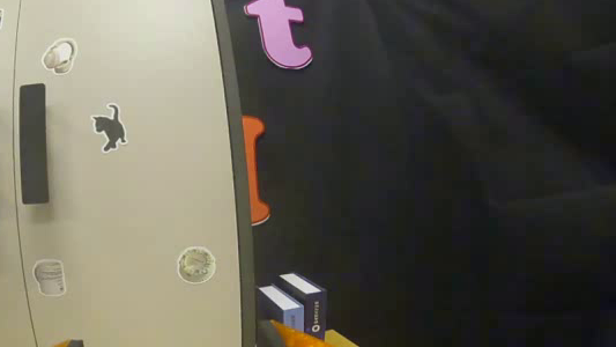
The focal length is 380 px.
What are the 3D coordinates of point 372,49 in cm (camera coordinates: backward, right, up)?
(-126.7, 26.5, 48.9)

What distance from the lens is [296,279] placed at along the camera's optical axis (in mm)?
754

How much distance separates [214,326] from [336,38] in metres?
1.10

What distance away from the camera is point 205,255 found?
16.55 inches

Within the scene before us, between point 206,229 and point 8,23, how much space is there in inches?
15.97

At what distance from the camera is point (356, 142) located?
1.18m

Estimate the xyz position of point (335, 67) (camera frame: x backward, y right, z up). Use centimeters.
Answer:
(-118.9, 11.2, 38.6)

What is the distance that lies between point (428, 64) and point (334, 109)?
0.40 m

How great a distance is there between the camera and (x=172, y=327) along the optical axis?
398 millimetres

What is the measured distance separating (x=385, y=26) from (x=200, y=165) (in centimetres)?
117.4

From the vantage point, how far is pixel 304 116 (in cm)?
111.5

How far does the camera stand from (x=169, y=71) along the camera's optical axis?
41.5 centimetres

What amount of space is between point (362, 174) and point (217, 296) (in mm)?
821

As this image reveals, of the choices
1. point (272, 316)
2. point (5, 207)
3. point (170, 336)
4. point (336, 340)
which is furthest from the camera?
point (336, 340)

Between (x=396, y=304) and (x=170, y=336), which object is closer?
(x=170, y=336)

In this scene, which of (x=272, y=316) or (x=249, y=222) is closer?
(x=249, y=222)

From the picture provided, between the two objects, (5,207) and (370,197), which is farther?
(370,197)

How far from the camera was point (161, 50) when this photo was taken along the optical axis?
41.3cm

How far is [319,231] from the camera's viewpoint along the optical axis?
1104mm

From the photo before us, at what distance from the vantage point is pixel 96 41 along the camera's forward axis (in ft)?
1.23

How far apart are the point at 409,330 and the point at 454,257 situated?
352mm

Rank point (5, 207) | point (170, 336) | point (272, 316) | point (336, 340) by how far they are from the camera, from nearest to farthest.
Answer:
1. point (5, 207)
2. point (170, 336)
3. point (272, 316)
4. point (336, 340)

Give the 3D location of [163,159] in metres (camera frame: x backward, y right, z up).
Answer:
(-0.404, -0.166, 0.020)
